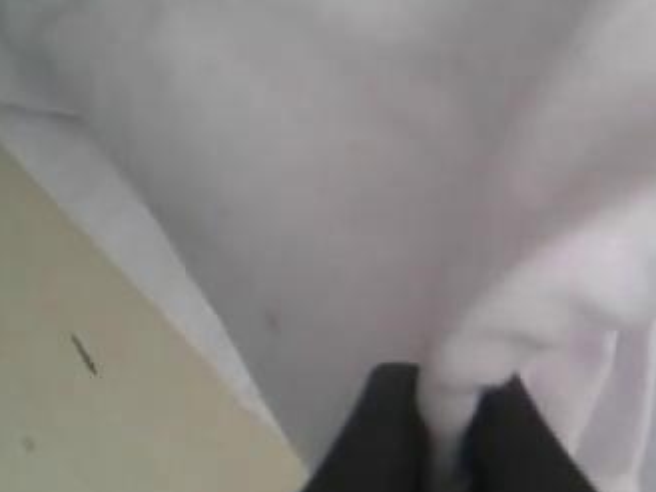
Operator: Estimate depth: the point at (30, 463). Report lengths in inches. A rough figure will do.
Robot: 12 in
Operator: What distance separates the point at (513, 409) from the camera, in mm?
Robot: 102 mm
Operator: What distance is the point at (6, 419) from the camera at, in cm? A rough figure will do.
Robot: 30 cm
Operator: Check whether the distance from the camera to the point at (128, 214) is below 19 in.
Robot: yes
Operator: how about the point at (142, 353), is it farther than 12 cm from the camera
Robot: yes
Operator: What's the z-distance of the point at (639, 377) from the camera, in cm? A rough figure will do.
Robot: 19 cm
